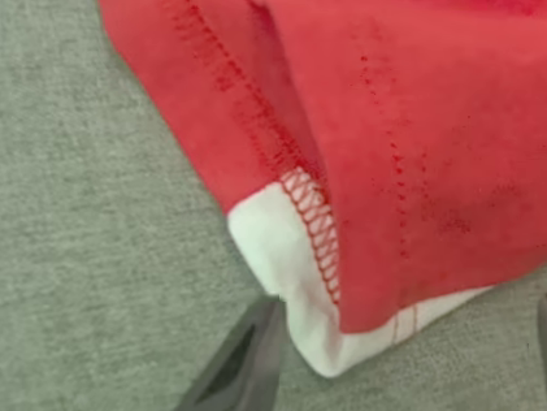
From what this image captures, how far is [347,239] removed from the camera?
0.112 metres

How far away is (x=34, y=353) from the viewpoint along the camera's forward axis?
10.4 centimetres

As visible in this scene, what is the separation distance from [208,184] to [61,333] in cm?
3.8

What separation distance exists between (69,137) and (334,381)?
6.7 centimetres

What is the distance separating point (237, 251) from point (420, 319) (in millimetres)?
36

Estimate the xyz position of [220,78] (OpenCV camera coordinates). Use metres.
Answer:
(-0.010, -0.025, 0.136)

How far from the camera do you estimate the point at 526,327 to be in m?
0.119

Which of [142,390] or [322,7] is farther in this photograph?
[322,7]

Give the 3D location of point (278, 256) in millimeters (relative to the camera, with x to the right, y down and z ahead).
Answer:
(1, 9, 116)

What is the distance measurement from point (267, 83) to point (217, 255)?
0.125 feet

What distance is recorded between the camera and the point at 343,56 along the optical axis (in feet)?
0.399

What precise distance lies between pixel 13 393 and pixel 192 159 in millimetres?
53

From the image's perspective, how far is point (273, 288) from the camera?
0.374 feet

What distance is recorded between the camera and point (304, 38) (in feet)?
0.405

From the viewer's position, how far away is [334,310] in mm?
113

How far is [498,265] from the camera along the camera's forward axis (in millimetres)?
122

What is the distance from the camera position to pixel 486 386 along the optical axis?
112 millimetres

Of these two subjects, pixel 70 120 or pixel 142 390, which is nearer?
pixel 142 390

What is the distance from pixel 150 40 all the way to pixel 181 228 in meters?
0.044

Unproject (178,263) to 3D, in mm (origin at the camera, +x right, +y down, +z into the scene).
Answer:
(-16, 10, 114)
